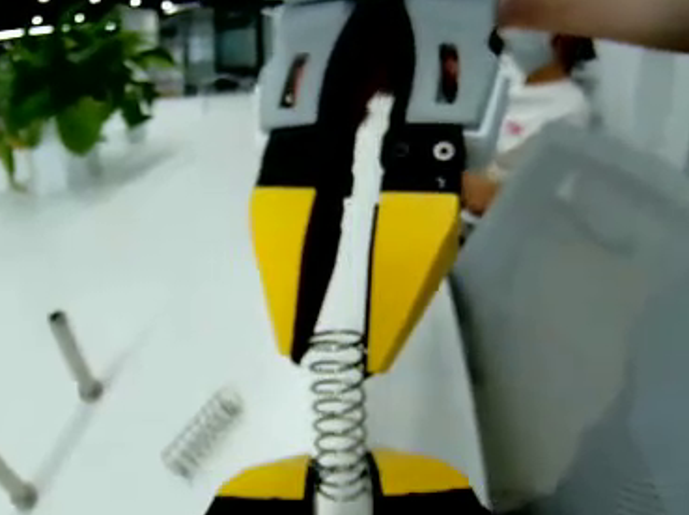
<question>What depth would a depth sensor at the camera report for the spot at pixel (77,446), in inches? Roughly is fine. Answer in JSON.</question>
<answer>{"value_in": 6}</answer>
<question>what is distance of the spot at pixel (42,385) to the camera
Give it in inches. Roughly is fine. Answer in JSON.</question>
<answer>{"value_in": 7}</answer>
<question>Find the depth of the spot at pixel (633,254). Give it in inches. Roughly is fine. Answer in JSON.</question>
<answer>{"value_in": 7}</answer>
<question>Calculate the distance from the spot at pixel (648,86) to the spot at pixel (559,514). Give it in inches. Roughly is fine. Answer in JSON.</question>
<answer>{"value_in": 77}</answer>
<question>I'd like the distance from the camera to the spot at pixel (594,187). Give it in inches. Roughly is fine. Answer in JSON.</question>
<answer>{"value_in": 9}</answer>
